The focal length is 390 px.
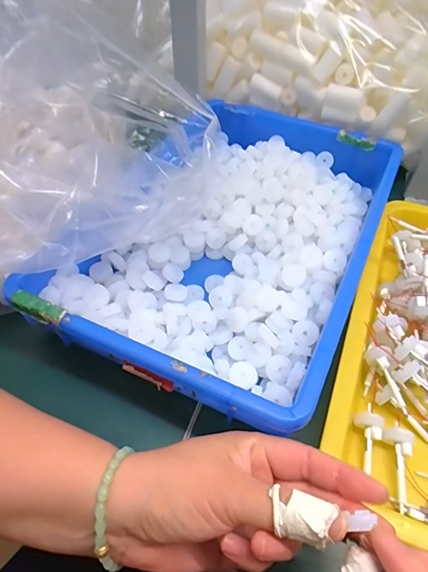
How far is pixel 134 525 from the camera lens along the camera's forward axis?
0.655 ft

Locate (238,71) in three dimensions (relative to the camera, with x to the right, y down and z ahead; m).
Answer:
(0.031, -0.265, 0.491)

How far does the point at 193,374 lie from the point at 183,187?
0.773ft

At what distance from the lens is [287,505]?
0.620ft

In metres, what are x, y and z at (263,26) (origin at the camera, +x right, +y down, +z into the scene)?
(0.058, -0.301, 0.461)

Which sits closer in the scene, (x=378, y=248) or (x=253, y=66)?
(x=378, y=248)

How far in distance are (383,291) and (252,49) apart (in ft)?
1.07

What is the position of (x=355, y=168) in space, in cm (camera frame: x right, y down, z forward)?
(16.9, -14.0, 46.7)

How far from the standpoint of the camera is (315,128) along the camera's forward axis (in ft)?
1.54

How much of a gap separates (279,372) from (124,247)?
0.20 metres

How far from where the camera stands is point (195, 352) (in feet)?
1.01

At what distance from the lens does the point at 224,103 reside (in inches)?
19.70

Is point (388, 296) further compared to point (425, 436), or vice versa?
point (388, 296)

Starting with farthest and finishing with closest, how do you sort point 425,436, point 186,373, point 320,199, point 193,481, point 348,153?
1. point 348,153
2. point 320,199
3. point 425,436
4. point 186,373
5. point 193,481

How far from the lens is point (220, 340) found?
32.9 centimetres

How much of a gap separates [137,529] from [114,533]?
0.048 ft

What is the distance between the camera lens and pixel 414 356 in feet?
0.95

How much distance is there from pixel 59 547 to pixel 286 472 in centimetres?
13.2

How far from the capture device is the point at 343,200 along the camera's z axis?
0.41m

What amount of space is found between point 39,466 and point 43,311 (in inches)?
4.43

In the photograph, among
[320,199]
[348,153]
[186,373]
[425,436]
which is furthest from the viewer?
[348,153]

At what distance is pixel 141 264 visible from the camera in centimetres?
36.7
